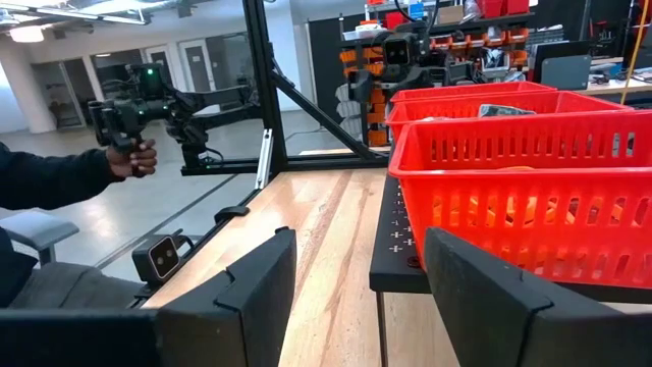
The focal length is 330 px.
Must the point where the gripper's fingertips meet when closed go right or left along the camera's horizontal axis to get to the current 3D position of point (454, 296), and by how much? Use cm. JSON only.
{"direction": "right", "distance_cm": 2.2}

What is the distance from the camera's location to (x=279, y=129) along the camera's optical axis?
813 mm

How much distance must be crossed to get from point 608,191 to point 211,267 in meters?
0.446

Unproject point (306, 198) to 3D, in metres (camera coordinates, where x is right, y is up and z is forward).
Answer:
(-0.043, -0.026, 0.664)

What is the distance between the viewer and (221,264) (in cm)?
47.1

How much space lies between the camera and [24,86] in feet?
13.131

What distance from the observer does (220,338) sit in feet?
0.167

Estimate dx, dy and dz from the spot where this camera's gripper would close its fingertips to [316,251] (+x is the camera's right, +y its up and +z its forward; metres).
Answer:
(-0.027, -0.076, 0.368)

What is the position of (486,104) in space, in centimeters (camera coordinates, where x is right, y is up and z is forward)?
(15.4, 7.8, 32.2)

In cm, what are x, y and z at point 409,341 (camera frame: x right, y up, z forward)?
(7.6, -14.6, 31.0)

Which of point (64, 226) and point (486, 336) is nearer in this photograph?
point (486, 336)

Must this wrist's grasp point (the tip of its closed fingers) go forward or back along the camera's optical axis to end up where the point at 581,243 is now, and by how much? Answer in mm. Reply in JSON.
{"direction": "forward", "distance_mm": 56}

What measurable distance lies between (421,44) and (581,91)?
74.43 inches

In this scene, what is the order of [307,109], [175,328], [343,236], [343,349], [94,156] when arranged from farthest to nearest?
[307,109]
[94,156]
[343,236]
[343,349]
[175,328]

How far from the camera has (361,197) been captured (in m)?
0.641

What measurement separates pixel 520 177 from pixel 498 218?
2.2 centimetres

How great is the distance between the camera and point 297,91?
0.771 meters

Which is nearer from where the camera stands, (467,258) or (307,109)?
(467,258)

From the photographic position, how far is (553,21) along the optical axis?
11.936ft

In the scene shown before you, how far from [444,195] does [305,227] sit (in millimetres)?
406

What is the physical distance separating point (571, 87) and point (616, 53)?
8.074ft

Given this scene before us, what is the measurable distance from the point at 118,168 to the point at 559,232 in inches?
26.68

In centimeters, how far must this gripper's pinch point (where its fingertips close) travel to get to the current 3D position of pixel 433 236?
2.3

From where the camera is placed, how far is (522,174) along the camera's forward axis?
0.156m

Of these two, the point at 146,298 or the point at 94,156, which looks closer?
the point at 146,298

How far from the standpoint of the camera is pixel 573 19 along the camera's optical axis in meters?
3.571

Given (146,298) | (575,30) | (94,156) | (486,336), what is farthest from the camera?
(575,30)
